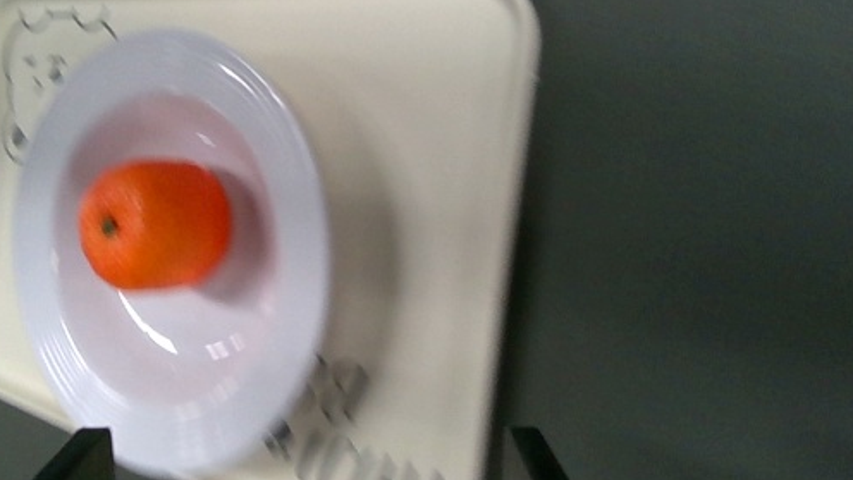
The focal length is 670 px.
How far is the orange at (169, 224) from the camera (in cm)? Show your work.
Actual size ~ 7.3 cm
Edge pixels: (79, 224), (231, 224)
Apparent size = 231 - 79 = 152 px
Depth = focal length * actual size / apparent size = 670 * 7.3 / 152 = 32.2 cm
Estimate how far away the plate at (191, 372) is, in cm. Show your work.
Actual size ~ 22.6 cm
Edge pixels: (149, 31), (193, 473)
Apparent size = sqrt((193 - 149)**2 + (473 - 31)**2) = 444 px
Depth = focal length * actual size / apparent size = 670 * 22.6 / 444 = 34.1 cm
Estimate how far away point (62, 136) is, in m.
0.394
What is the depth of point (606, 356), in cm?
26.0
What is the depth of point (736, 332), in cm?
23.8
